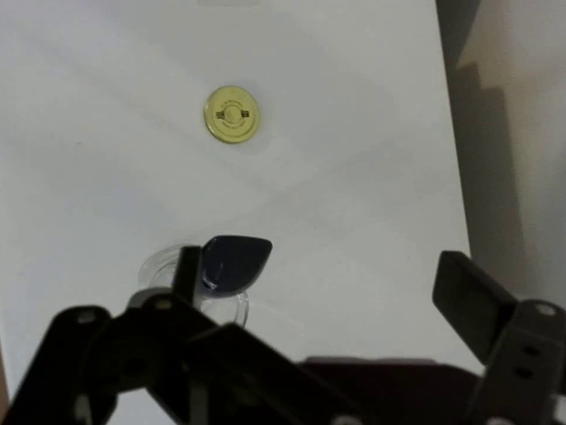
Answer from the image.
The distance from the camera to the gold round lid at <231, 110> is 50.8 centimetres.
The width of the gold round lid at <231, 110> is 6.7 centimetres.
